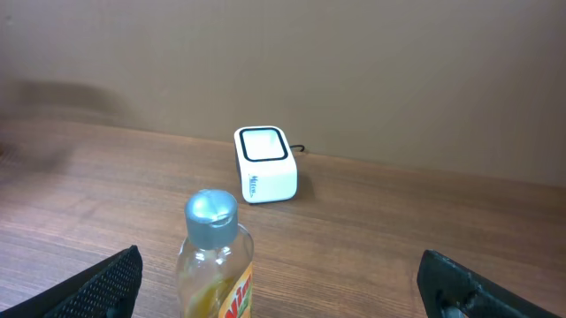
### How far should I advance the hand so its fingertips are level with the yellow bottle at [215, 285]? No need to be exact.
6cm in the pointing direction.

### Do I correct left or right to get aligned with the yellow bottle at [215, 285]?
Easy: left.

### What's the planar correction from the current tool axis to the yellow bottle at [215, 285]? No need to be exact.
Move 4cm left and 7cm down.

